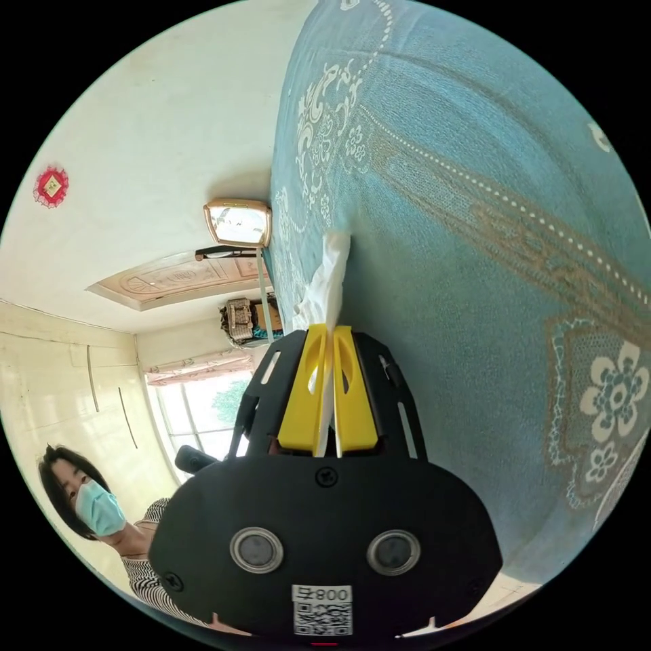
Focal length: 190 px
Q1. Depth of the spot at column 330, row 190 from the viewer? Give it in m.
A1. I'd estimate 0.211 metres.

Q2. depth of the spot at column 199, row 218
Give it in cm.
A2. Roughly 79.0 centimetres from the viewpoint.

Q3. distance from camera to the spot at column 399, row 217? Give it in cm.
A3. Estimated at 11.6 centimetres.

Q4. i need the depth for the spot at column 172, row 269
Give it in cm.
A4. I'd say 129.0 centimetres.

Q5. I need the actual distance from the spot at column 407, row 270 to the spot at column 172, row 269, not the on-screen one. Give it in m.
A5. I get 1.892 metres.

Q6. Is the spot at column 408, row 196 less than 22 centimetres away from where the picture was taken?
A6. Yes.

